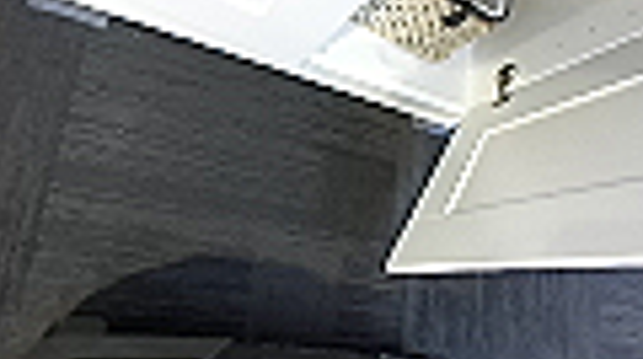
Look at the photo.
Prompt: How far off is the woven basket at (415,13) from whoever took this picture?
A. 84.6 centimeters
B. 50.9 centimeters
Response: A.

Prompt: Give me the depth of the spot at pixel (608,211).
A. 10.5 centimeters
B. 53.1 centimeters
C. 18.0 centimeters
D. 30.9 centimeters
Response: B.

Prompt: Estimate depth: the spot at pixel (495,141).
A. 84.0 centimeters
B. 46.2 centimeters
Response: A.

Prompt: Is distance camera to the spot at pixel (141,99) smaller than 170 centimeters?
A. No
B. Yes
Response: B.

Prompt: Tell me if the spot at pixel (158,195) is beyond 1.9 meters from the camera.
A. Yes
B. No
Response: B.

